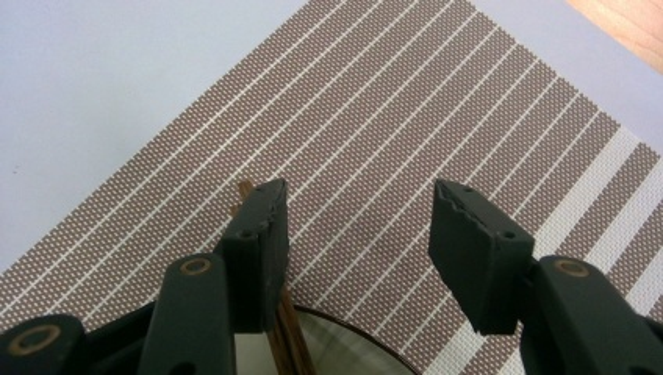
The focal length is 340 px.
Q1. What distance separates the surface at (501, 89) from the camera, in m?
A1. About 0.162 m from the camera.

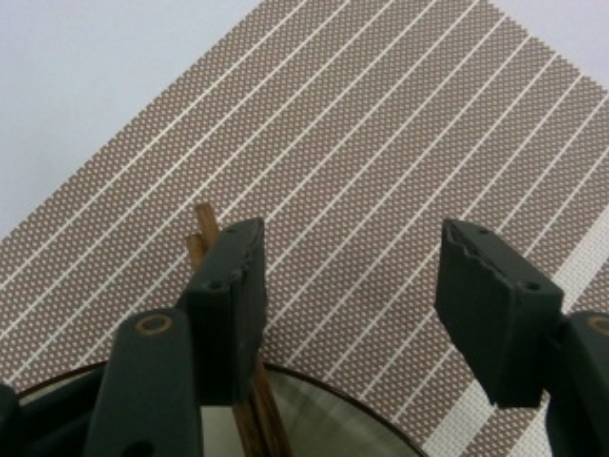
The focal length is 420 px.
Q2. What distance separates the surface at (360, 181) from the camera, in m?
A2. About 0.150 m from the camera.

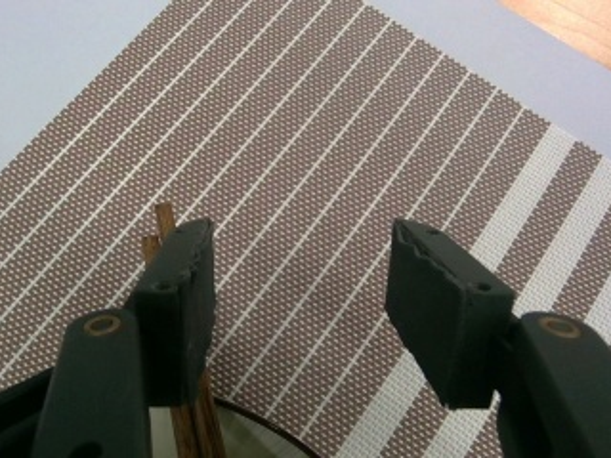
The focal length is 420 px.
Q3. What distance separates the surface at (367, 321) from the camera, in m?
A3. About 0.146 m from the camera.

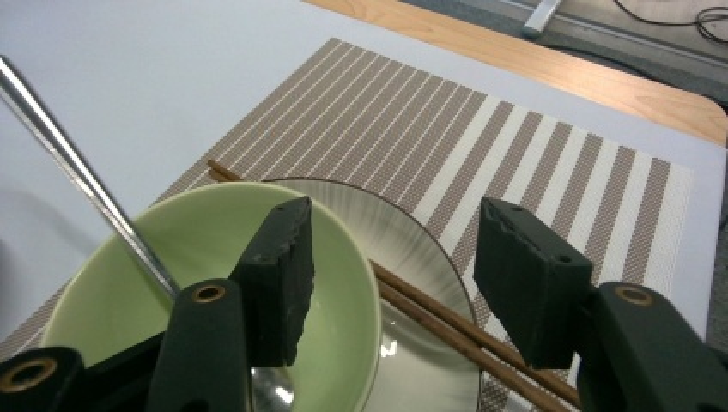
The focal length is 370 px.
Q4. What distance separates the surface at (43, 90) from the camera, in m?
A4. About 0.312 m from the camera.

